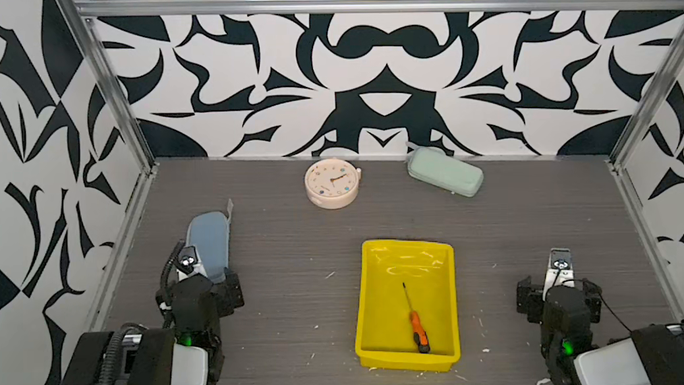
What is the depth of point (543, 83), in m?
1.125
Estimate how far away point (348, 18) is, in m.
1.008
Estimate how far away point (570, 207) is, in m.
1.193
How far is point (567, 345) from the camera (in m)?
0.748
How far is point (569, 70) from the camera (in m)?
1.101
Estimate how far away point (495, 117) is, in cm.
118.9
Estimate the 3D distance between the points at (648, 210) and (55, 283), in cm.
128.9
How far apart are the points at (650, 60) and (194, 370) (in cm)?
107.0
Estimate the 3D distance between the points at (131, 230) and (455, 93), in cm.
81.1
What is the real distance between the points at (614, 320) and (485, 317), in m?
0.226
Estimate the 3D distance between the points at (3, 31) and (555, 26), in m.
0.994
